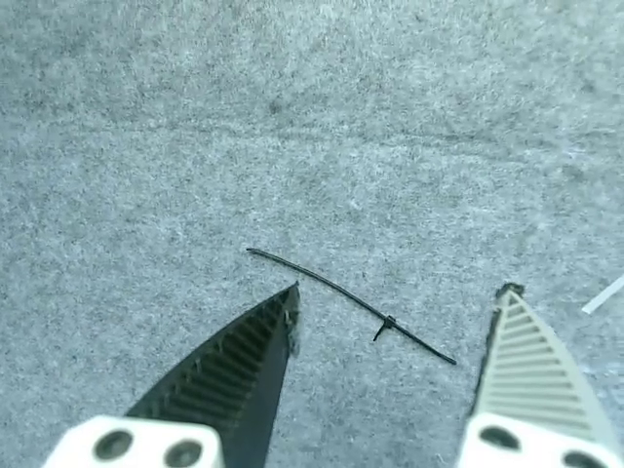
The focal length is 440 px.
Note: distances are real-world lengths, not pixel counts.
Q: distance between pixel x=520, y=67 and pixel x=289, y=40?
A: I'd say 9.5 centimetres.
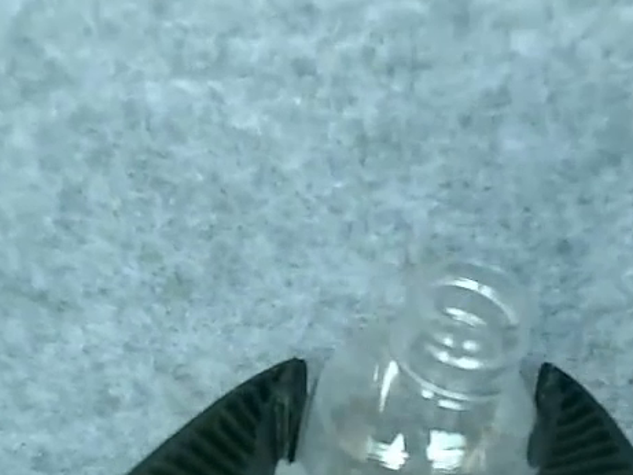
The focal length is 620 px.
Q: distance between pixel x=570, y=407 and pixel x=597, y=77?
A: I'd say 5.5 centimetres.
